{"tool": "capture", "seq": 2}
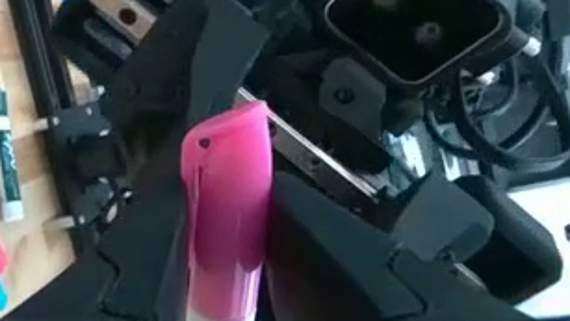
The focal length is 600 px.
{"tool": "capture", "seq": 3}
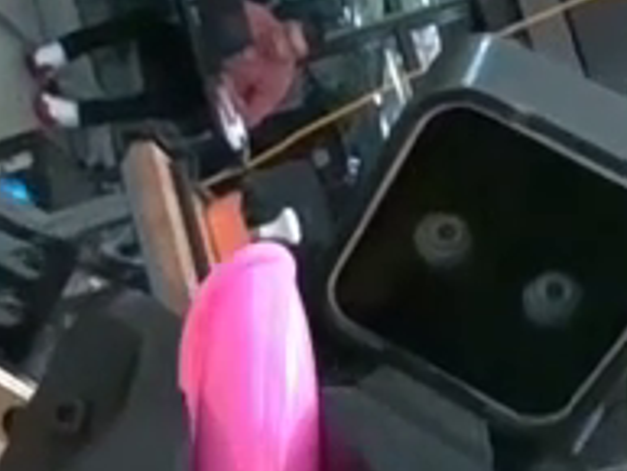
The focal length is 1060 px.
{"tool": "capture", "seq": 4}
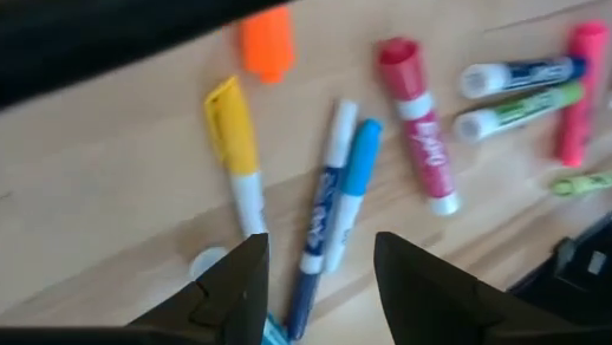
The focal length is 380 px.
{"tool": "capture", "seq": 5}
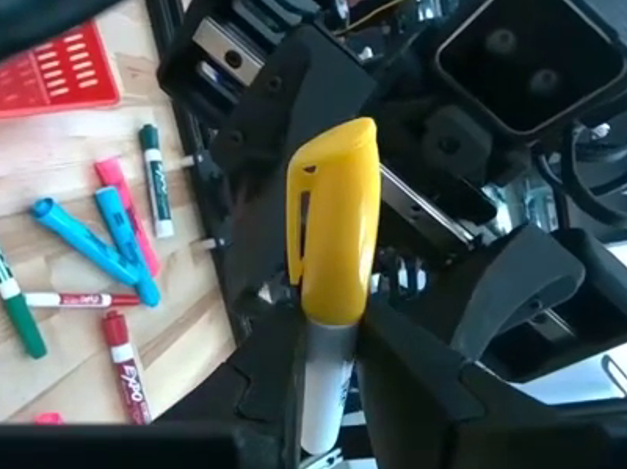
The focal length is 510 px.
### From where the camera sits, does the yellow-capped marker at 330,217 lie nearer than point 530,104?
Yes.

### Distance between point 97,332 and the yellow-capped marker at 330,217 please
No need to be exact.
Approx. 374 mm.

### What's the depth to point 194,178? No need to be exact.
Approx. 631 mm.

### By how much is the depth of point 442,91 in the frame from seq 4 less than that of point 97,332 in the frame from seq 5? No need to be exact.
187 mm.

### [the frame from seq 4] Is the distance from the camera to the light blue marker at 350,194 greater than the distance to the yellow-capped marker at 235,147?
Yes.

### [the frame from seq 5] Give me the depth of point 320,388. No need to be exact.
Approx. 106 mm.

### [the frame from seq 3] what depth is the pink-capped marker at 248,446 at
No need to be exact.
Approx. 94 mm.

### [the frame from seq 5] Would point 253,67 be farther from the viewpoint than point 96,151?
No.

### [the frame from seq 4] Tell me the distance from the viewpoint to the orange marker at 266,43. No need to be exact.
Approx. 133 mm.

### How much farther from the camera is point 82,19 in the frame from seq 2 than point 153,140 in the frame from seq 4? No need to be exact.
65 mm.

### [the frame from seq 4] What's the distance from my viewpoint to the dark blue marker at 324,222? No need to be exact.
Approx. 191 mm.

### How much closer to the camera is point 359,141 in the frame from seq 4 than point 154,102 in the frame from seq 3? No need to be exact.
3492 mm.

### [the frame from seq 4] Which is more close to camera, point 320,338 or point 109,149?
Point 109,149.

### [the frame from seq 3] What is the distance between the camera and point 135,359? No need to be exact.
Approx. 145 mm.

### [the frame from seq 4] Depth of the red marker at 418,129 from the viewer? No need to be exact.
Approx. 195 mm.

